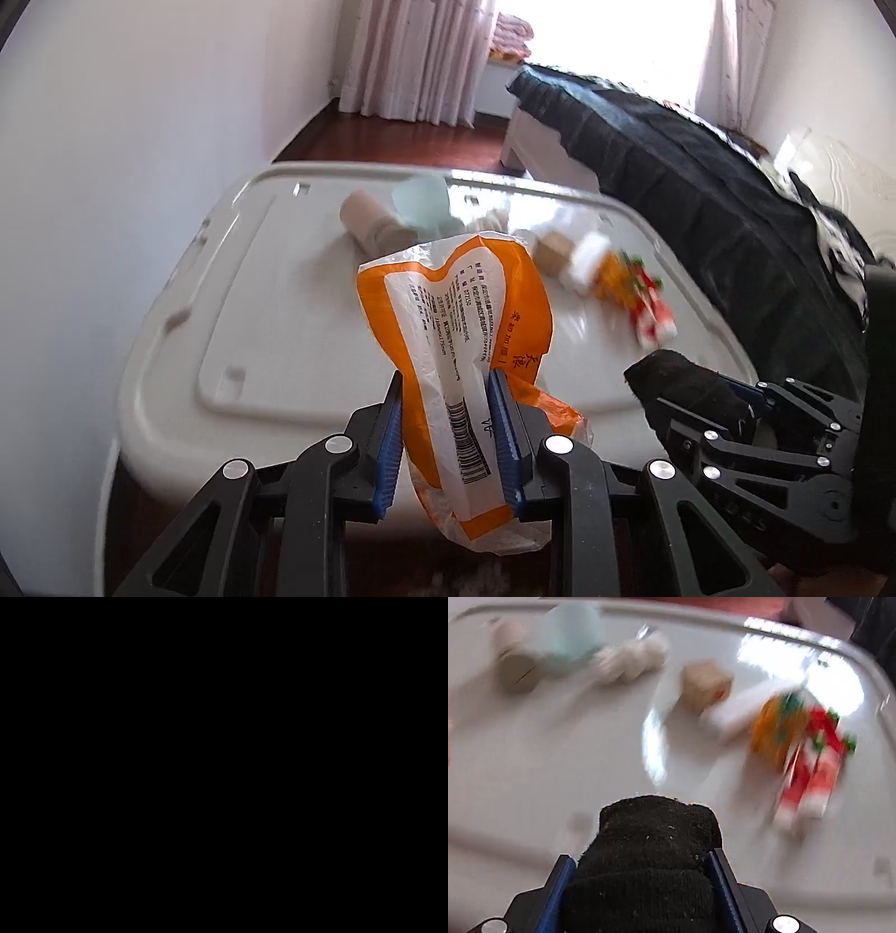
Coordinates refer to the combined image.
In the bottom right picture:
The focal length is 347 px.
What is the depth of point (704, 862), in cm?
10.8
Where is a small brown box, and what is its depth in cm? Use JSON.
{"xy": [706, 686], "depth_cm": 28.8}
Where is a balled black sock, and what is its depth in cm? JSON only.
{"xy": [647, 905], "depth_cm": 8.4}
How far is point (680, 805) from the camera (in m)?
0.13
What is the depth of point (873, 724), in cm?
31.6
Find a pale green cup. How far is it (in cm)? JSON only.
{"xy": [571, 640], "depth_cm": 33.2}
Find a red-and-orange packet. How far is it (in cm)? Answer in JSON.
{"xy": [807, 753], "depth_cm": 24.9}
